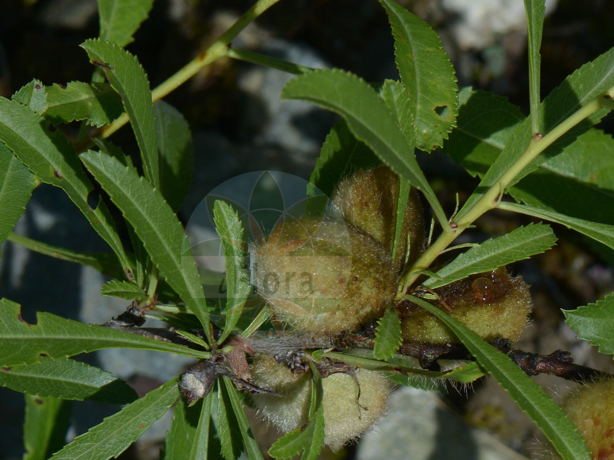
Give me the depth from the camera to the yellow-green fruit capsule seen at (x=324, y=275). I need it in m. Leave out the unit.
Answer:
0.12
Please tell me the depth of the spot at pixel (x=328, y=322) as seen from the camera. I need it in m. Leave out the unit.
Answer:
0.12
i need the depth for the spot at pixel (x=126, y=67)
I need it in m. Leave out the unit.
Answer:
0.12
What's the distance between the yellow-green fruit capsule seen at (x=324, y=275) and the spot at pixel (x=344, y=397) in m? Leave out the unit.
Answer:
0.02
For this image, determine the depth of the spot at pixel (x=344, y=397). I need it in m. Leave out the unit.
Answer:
0.13
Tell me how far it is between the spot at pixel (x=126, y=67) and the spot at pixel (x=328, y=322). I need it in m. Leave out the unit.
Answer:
0.04
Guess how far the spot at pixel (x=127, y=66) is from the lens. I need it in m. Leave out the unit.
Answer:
0.12
